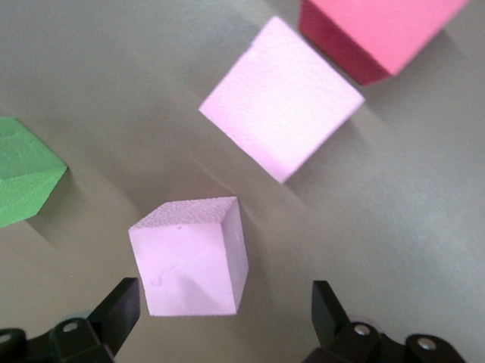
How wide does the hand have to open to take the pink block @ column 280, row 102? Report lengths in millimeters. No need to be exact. 59mm
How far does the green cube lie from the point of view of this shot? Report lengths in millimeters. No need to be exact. 213mm
